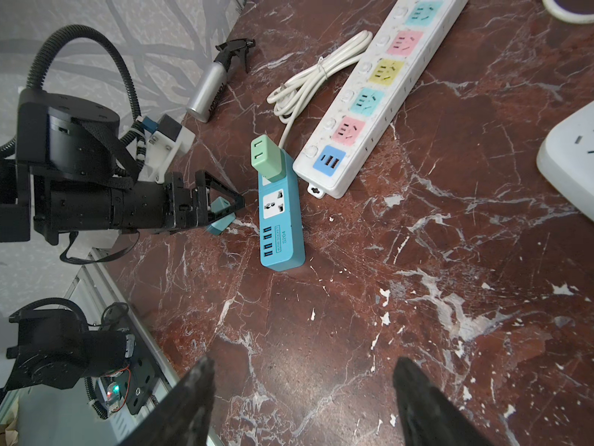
Input: is the blue power strip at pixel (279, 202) within 20 centimetres of the gripper fingertips, measured straight-line?
Options: No | Yes
Output: No
Input: Image-frame direction for moving the green plug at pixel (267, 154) into line with the gripper: left or right?
Options: left | right
Output: right
Input: Would the fingertips overshoot the level of the green plug were the gripper moved 19 centimetres forward along its axis?
Options: No | Yes
Output: No
